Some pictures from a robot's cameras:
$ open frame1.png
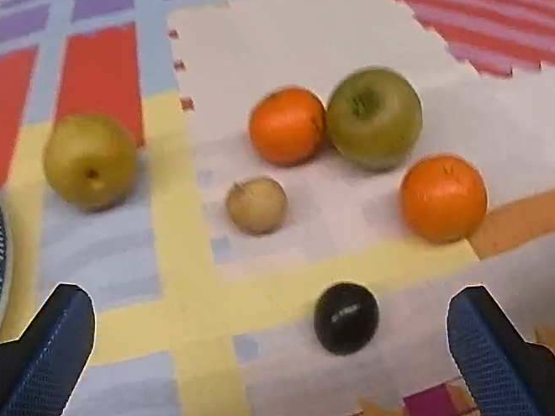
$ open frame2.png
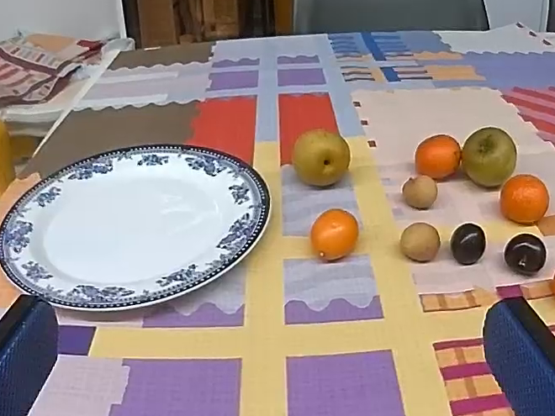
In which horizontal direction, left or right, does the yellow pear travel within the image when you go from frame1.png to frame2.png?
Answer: right
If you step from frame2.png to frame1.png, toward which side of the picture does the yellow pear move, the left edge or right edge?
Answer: left edge
